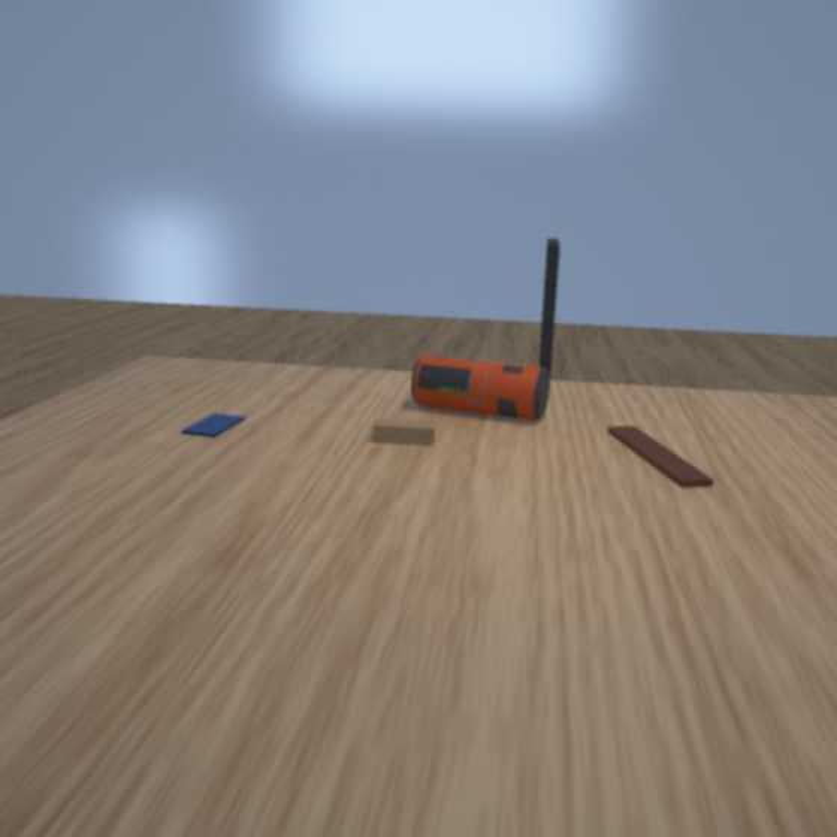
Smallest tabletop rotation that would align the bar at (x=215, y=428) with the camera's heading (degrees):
14
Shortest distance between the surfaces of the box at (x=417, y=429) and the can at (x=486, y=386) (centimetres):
7.9
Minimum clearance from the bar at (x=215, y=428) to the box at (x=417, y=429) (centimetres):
13.4
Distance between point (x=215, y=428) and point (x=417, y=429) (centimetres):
18.7
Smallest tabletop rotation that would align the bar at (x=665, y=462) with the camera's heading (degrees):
11
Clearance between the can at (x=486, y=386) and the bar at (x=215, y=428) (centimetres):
16.9
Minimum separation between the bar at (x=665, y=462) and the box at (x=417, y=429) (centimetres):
16.9
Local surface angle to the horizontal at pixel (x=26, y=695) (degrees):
0
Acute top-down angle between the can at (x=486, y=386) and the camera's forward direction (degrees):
69
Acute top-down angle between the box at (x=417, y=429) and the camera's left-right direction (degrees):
5
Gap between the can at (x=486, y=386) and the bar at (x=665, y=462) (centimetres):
6.6
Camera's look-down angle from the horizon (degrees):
16
